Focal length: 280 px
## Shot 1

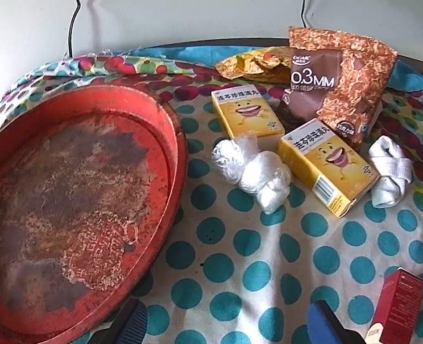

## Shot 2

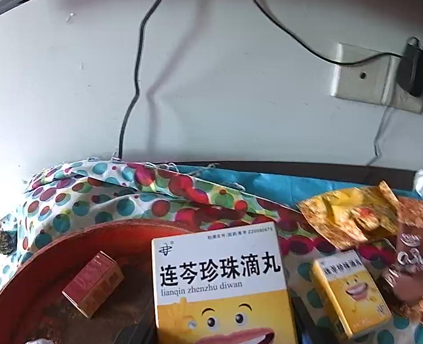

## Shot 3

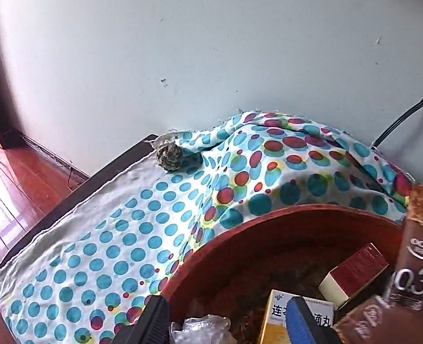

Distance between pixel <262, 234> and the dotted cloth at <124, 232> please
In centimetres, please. about 28.3 centimeters
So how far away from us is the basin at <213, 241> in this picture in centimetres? about 20.5 centimeters
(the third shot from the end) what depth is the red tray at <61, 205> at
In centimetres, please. about 25.9 centimeters
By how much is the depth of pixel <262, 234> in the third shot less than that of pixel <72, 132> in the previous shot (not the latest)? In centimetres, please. 19.1 centimeters
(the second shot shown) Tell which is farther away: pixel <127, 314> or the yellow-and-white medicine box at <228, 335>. pixel <127, 314>
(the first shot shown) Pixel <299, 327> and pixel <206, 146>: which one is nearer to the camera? pixel <299, 327>
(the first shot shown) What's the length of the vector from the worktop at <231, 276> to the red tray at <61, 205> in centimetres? about 19.0 centimeters
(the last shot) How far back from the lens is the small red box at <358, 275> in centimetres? about 19.1 centimeters
